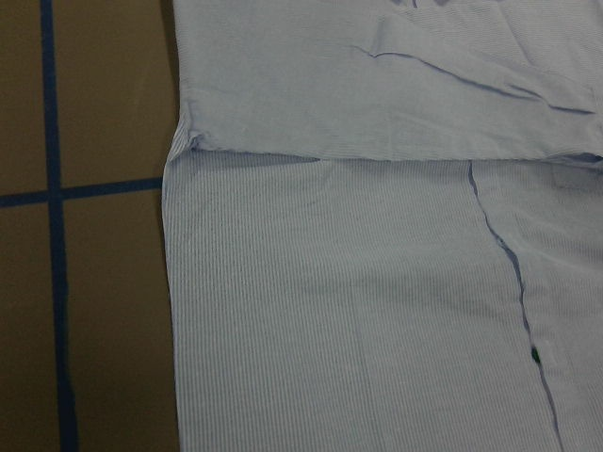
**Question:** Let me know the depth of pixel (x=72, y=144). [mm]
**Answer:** 336 mm

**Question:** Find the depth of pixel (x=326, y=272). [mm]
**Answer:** 326 mm

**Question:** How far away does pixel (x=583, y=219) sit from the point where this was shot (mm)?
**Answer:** 392 mm

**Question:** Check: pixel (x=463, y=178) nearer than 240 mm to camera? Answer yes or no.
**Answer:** no

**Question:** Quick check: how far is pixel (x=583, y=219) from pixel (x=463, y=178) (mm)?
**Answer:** 118 mm

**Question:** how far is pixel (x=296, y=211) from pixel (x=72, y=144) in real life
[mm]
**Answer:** 180 mm

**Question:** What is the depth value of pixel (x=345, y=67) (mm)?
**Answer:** 417 mm

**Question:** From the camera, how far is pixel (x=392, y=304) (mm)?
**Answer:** 324 mm

